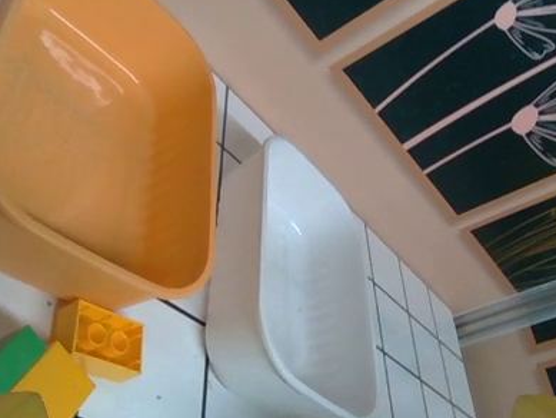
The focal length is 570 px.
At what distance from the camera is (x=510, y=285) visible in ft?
3.07

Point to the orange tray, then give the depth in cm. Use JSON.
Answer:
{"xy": [87, 141], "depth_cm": 39.6}

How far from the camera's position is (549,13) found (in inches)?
22.26

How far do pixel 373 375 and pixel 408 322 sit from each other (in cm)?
32.3

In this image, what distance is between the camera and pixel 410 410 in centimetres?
67.3

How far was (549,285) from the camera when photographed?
3.051 feet

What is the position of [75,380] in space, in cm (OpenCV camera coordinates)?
(-10.0, 8.4, 27.5)

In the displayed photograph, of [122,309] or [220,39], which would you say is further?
[220,39]

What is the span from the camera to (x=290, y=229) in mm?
580

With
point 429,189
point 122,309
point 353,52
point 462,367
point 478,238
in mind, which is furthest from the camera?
point 462,367

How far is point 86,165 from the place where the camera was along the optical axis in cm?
38.6

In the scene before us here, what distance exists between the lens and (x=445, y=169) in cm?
72.9

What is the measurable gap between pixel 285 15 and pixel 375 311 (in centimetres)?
36.9

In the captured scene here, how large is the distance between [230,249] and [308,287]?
14.5cm

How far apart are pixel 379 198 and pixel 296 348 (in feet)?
1.04

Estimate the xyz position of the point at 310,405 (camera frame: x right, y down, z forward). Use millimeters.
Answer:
(23, 137, 394)

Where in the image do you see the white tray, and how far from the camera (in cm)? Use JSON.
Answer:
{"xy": [309, 284], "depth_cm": 56.6}

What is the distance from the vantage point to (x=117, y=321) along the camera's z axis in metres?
0.33

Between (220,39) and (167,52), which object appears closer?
(167,52)
